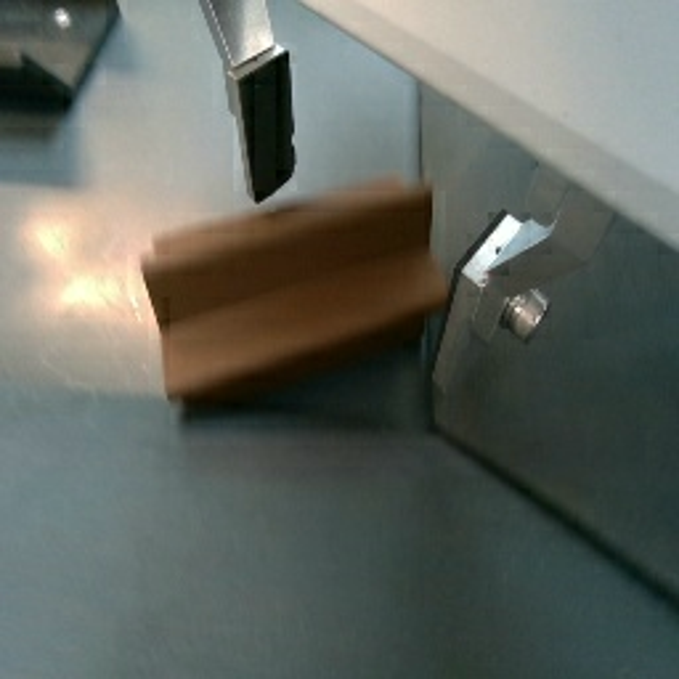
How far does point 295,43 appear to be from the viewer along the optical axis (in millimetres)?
276

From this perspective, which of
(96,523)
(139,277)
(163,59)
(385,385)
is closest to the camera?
(96,523)

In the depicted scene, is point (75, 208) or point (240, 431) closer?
point (240, 431)

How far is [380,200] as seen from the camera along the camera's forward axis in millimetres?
142

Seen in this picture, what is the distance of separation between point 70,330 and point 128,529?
116 millimetres

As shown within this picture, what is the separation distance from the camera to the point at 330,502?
108mm

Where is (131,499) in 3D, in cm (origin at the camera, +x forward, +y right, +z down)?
(10.1, -4.9, 3.0)

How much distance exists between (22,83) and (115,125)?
0.152 feet

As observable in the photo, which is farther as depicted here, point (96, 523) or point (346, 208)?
point (346, 208)

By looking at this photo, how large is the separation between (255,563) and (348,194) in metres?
0.094

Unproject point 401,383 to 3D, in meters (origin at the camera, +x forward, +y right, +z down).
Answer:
(0.169, 0.029, 0.013)

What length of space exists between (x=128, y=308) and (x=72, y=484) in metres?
0.091

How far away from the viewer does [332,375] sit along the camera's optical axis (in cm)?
17.0

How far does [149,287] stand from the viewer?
130 millimetres

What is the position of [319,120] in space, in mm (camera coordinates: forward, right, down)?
(242, -7, -96)

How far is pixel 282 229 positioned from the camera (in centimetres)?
13.5

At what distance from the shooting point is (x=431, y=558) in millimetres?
95

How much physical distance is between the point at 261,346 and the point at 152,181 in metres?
0.126

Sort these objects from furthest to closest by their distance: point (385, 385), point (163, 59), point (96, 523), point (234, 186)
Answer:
point (163, 59), point (234, 186), point (385, 385), point (96, 523)

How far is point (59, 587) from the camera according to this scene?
79 millimetres

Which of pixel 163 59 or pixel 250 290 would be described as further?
pixel 163 59

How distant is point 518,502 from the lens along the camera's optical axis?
4.54 inches

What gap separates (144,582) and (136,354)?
4.30 inches
